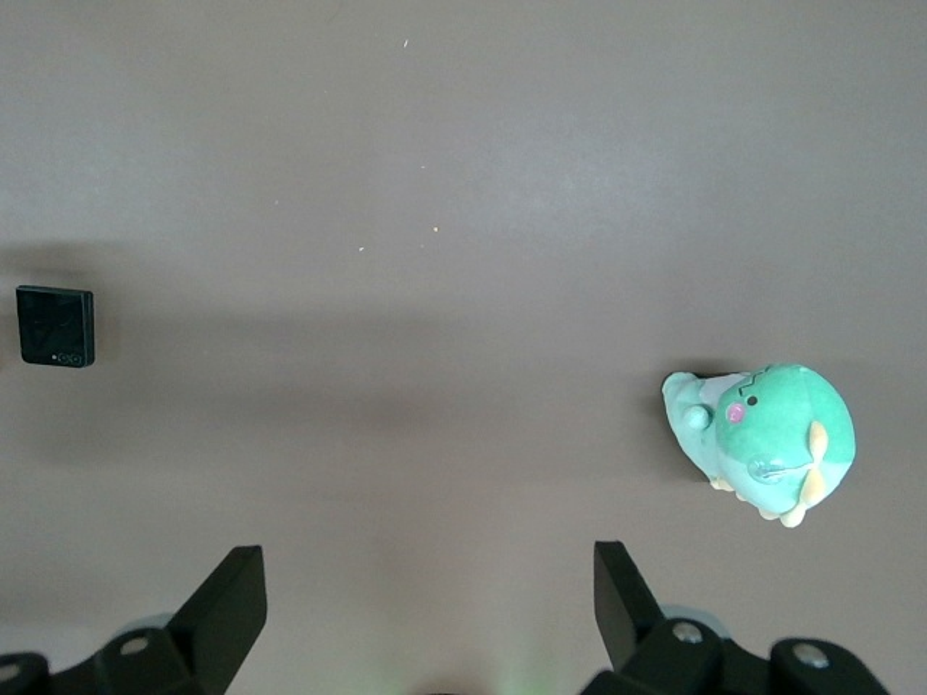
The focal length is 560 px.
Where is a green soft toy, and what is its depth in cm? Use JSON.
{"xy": [771, 437], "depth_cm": 43.7}
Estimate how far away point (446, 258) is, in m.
0.585
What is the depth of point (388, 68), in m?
0.550
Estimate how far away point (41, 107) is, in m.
0.566
